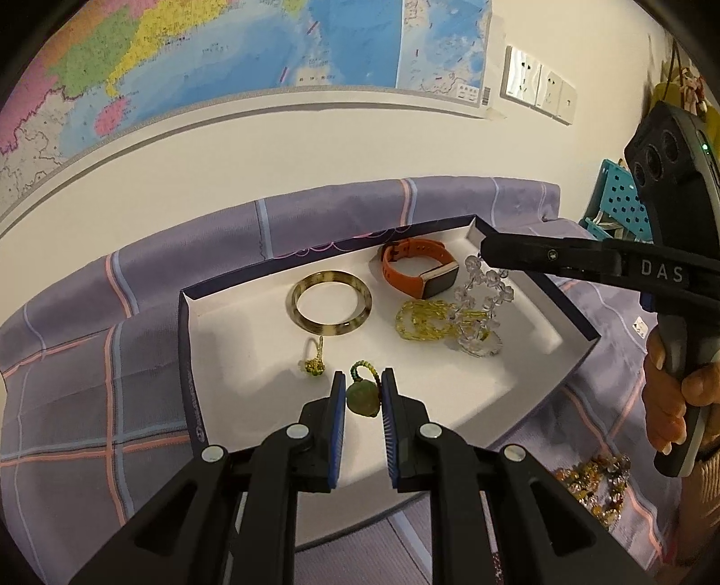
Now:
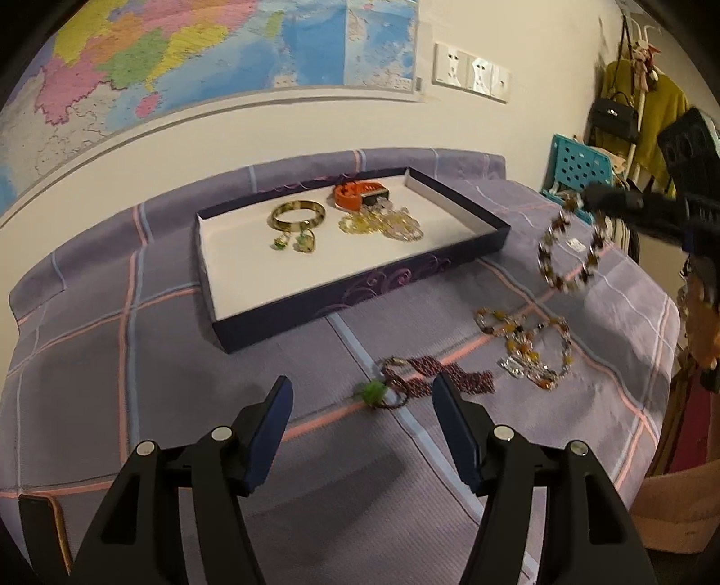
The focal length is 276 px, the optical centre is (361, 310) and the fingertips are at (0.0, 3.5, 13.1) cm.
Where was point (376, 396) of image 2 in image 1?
out of view
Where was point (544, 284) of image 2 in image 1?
[616, 409]
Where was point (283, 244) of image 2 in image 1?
[317, 371]
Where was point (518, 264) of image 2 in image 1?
[595, 383]
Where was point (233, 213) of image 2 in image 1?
[236, 288]
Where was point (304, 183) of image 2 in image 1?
[340, 243]
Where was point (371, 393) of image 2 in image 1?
out of view
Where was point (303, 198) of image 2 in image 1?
[337, 266]
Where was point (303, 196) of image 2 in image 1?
[336, 263]
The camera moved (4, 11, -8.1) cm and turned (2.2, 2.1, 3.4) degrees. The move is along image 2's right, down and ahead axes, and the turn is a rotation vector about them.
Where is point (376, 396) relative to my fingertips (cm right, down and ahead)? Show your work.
In image 1: out of view, so can't triangulate
Depth by eye ≈ 15.0 cm
Right of the camera ≈ 0.9 cm
Down from the camera ≈ 4.9 cm
Offset = (right, down, depth) - fingertips = (0.9, 4.9, 15.0) - (0.0, 3.5, 13.1) = (0.9, 1.4, 1.9) cm
Between the fingers? no
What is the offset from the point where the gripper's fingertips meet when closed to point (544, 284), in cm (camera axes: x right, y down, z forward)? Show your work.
In image 1: (616, 409)
Lens distortion: too large to triangulate
Depth by eye ≈ 24.3 cm
Right of the camera ≈ 19.3 cm
Down from the camera ≈ -2.8 cm
Offset = (right, down, depth) - fingertips = (19.3, -2.8, 24.3) - (0.0, 3.5, 13.1) = (19.3, -6.3, 11.2) cm
Between the fingers? no
